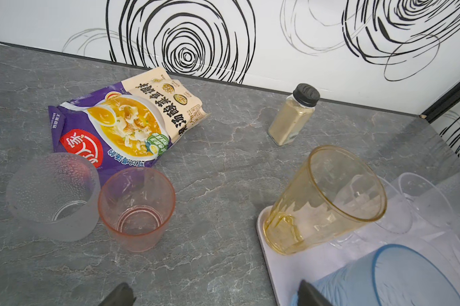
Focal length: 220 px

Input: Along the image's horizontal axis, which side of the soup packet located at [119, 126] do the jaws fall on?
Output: right
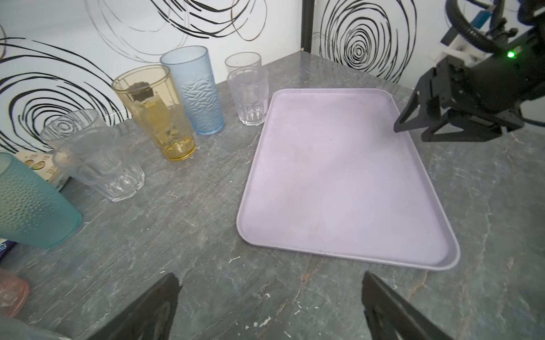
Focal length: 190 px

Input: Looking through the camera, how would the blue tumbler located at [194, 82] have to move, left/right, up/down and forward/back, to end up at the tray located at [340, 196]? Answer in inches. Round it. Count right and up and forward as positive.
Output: +9, -7, -2
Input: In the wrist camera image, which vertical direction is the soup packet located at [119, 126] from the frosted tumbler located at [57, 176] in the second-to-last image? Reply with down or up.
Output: up
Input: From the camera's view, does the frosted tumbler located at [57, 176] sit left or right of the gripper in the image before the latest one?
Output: left
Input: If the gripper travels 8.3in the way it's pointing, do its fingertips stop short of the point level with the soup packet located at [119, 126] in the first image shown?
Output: Yes.
